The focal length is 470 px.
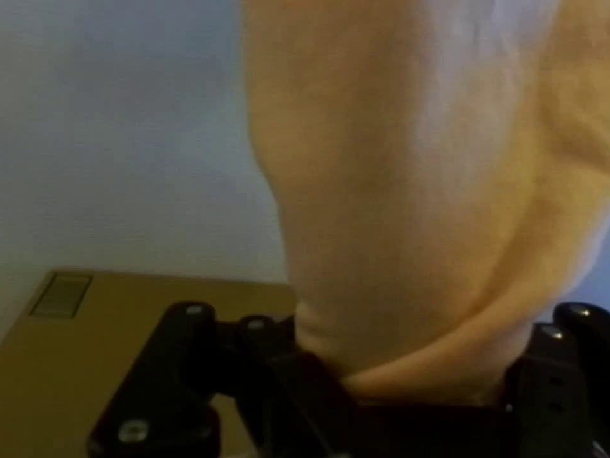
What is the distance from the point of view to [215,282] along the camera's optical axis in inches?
19.62

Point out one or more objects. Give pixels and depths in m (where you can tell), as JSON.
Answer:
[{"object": "box wall", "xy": [70, 362], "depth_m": 0.352}, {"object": "bunched towel", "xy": [400, 191]}]

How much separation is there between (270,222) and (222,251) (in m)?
0.060

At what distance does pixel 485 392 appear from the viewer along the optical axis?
0.306ft

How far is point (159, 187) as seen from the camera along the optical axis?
453 mm

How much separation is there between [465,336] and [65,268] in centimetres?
47.2

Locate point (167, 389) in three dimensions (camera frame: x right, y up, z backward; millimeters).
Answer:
(-29, -33, -95)

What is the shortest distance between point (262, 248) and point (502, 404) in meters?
0.413

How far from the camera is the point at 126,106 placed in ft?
1.354

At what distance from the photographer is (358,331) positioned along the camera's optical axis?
3.86 inches

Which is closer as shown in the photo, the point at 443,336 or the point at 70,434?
the point at 443,336

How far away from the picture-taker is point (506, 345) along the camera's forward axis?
0.094m

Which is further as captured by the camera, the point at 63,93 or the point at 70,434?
the point at 63,93

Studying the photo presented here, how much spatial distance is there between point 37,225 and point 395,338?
458 mm

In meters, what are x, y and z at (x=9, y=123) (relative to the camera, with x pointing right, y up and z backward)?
(-0.268, 0.096, -0.404)

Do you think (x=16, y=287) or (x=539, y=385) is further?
(x=16, y=287)

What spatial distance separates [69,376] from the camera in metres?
0.340

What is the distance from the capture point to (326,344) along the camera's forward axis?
10.3 cm
